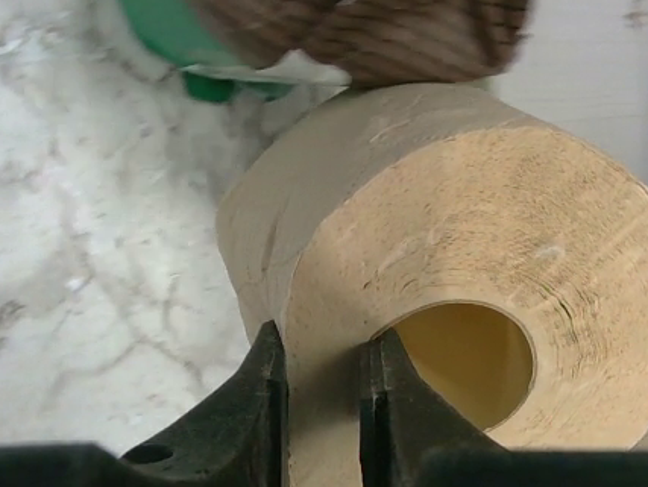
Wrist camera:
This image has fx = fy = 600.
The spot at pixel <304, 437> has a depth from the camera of 13.0 cm.
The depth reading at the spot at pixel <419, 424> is 8.2 cm.
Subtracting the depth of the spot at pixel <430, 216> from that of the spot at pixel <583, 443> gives 2.7 cm.
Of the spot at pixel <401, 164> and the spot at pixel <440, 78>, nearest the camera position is the spot at pixel <401, 164>.
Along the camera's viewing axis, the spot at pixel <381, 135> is 13.5 cm out.
